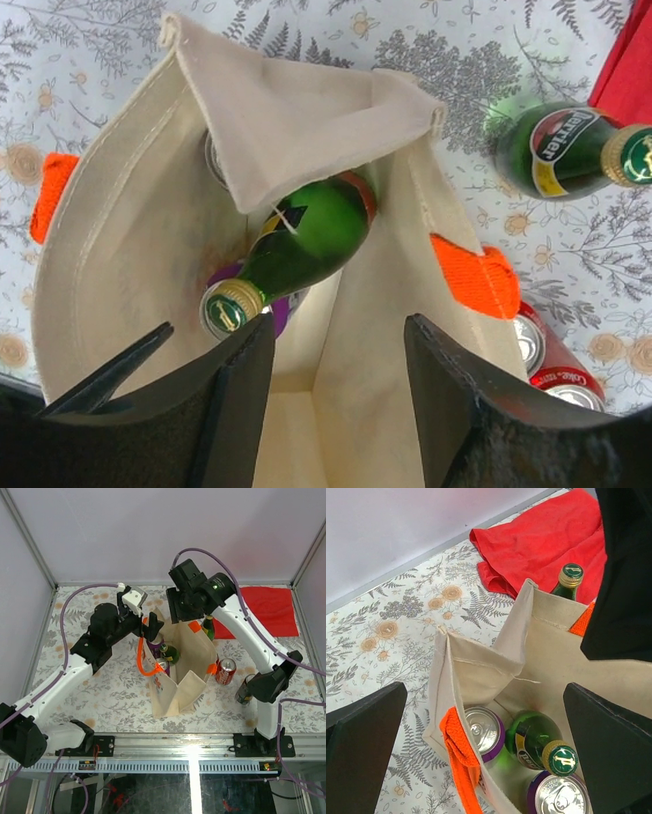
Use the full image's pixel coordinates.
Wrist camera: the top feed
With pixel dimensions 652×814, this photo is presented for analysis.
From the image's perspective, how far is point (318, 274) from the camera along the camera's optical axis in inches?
11.96

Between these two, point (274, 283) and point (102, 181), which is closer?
point (102, 181)

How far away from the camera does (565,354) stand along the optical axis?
33.2 cm

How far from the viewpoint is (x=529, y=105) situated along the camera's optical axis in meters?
0.373

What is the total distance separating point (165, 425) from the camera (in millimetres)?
62

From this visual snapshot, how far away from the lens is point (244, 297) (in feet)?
0.805

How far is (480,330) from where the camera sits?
0.204 meters

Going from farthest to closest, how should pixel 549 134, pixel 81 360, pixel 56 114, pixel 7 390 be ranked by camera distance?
pixel 7 390 > pixel 56 114 > pixel 549 134 > pixel 81 360

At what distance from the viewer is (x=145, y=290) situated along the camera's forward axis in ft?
0.911

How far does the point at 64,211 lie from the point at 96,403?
0.082 m

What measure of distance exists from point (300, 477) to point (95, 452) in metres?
0.330

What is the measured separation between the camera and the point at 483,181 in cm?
38.9

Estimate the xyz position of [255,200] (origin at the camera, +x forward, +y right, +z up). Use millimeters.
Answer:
(171, -26, 16)

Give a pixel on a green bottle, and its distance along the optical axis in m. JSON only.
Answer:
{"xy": [302, 239], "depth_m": 0.294}

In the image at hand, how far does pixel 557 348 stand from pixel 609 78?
8.61 inches

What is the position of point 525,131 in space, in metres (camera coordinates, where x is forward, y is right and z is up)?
(0.303, 0.134, 0.076)

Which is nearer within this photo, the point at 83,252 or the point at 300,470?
the point at 83,252

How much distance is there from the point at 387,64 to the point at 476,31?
0.075 meters
